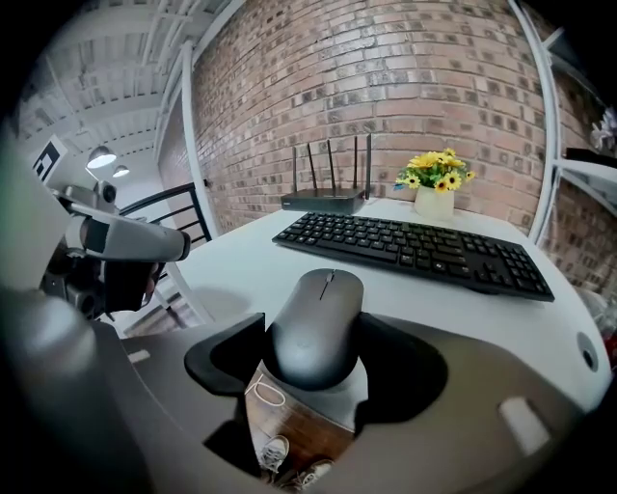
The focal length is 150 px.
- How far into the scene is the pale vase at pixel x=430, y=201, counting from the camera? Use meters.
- 0.298 m.
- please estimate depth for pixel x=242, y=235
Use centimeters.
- 32.2 cm.
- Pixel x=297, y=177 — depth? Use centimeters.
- 69.5 cm.
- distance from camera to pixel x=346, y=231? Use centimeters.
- 22.7 cm.
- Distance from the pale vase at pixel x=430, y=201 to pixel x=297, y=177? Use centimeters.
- 58.8 cm.
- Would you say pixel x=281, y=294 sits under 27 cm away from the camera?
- Yep.
